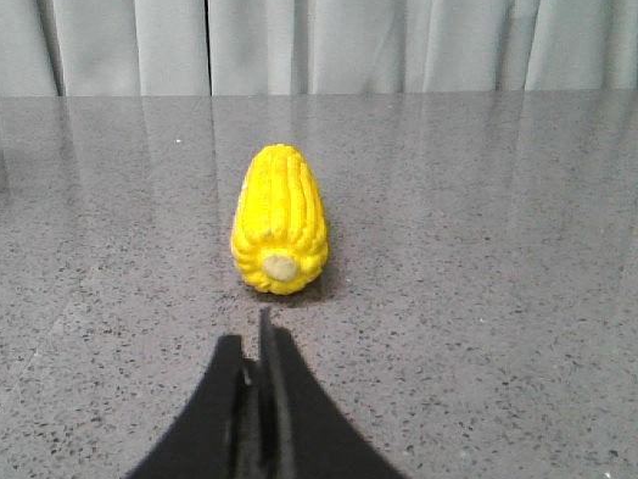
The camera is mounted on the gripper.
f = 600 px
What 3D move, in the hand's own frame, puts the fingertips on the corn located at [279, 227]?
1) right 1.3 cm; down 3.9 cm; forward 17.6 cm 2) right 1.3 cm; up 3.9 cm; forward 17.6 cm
1
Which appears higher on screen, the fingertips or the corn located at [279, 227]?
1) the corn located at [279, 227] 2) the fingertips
1
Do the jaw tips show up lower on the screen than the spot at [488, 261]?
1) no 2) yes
2
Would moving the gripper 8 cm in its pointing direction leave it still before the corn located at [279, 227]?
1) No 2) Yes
2
